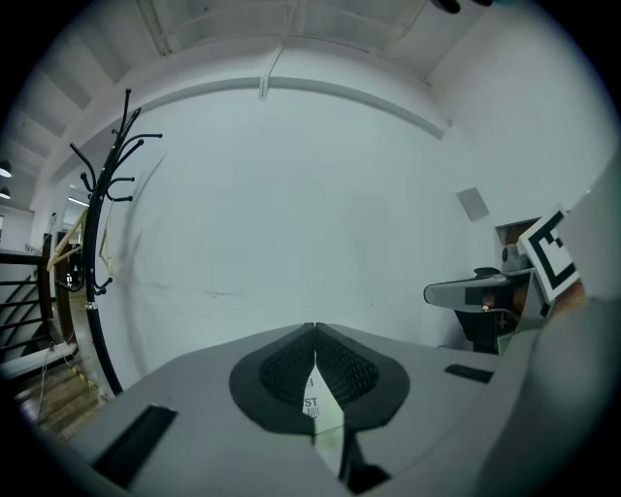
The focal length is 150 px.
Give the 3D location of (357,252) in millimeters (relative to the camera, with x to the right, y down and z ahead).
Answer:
(173, 13, 544)

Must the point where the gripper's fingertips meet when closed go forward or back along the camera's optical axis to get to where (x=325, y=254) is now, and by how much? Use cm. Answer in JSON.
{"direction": "forward", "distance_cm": 41.4}

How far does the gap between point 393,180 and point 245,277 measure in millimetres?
762

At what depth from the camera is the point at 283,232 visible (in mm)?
508

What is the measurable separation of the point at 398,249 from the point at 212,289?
74.3 cm

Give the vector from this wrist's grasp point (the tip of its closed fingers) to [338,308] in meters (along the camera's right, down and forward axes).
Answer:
(0.087, 0.162, 0.402)

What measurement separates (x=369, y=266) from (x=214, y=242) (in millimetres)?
581

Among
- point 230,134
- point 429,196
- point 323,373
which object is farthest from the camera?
point 429,196

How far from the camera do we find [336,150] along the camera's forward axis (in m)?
0.575

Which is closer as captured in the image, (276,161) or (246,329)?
(246,329)

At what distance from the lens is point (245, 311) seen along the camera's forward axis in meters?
0.462

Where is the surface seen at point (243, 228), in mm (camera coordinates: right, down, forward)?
(-244, -74, 487)

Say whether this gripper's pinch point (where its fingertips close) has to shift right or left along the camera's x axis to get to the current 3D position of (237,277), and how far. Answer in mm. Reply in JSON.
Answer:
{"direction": "left", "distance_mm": 266}

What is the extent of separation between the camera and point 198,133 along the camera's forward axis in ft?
1.595

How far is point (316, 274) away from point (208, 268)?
39.0 centimetres

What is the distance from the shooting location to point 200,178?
47.6 cm

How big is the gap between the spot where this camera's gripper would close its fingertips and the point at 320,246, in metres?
0.420

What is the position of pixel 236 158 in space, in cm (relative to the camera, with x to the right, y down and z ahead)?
(-31.0, -37.2, 50.5)

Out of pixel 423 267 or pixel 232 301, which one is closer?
pixel 232 301

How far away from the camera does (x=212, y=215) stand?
47.4 cm

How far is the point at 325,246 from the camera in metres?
0.527

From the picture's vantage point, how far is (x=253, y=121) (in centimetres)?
53.0

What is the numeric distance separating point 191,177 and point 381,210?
81.5 cm

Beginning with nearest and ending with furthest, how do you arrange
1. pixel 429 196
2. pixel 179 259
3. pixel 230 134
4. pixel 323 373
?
pixel 323 373 → pixel 179 259 → pixel 230 134 → pixel 429 196

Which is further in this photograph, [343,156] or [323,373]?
[343,156]

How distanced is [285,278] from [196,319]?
14.94 inches

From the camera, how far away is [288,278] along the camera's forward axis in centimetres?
49.6
